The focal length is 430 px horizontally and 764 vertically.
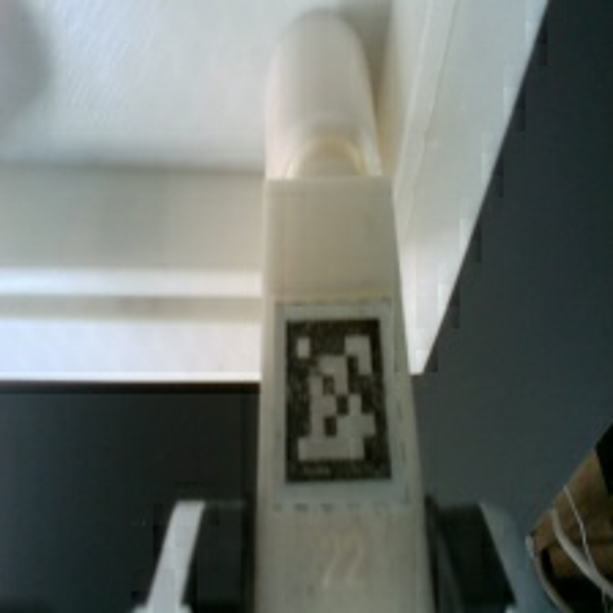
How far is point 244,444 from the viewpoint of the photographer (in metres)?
0.243

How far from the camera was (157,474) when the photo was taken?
0.252 m

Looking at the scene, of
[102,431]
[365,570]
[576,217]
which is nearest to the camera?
[365,570]

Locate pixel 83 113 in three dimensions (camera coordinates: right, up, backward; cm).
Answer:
(-7.2, 3.3, -13.7)

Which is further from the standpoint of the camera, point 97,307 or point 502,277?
point 502,277

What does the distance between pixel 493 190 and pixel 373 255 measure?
0.330ft

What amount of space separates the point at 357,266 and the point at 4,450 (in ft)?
0.763

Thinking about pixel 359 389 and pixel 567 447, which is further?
pixel 567 447

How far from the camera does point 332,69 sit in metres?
0.118

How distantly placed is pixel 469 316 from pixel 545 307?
3.5 centimetres

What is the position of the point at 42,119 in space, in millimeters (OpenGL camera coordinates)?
(-85, 32, -137)

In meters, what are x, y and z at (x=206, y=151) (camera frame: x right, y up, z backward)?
(-0.035, 0.029, -0.147)

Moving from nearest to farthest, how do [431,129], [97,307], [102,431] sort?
1. [431,129]
2. [97,307]
3. [102,431]

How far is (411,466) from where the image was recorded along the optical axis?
75 mm

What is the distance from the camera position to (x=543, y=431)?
253mm

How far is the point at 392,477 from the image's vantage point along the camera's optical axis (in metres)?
0.074

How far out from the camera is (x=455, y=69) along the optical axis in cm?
10.7

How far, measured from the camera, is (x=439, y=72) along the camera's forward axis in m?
0.106

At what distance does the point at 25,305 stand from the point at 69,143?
32 millimetres

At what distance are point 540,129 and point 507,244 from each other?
0.034 meters

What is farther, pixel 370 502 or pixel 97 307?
pixel 97 307

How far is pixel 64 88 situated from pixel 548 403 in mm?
242

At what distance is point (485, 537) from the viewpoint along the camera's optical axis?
0.072 meters
